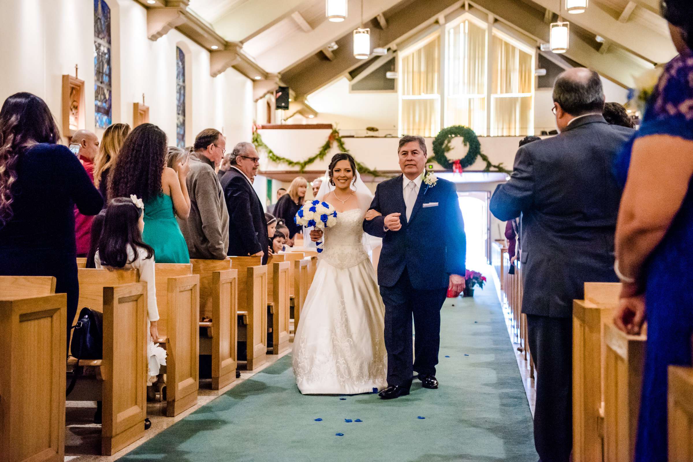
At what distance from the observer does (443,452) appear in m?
3.42

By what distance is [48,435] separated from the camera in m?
2.86

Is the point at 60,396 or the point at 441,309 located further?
the point at 441,309

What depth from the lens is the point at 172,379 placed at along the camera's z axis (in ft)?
13.2

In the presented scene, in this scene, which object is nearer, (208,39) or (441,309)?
(441,309)

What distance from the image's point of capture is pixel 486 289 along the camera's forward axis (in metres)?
13.6

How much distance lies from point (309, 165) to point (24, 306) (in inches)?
620

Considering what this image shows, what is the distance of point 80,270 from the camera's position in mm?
3834

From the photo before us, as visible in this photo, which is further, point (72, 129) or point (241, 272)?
point (72, 129)

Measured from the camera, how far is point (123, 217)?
3775 mm

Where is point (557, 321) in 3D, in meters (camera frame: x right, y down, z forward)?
(0.86, 0.37, 2.86)

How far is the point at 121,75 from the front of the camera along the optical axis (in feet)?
33.9

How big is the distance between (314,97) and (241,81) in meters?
6.86

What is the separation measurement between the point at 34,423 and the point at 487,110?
21.0 m

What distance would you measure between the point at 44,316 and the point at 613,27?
16.4m

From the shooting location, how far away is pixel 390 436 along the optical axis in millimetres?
3703

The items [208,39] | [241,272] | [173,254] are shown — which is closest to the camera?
[173,254]

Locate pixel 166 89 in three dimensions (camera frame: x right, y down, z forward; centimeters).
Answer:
(-312, -246, 1216)

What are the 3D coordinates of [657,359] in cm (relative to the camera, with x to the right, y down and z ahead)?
(61, 25, 138)

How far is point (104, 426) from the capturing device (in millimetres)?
3303

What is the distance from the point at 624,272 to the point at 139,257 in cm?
283

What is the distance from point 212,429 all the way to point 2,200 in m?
1.64

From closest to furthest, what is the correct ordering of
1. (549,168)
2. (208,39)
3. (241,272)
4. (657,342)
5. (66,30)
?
(657,342)
(549,168)
(241,272)
(66,30)
(208,39)
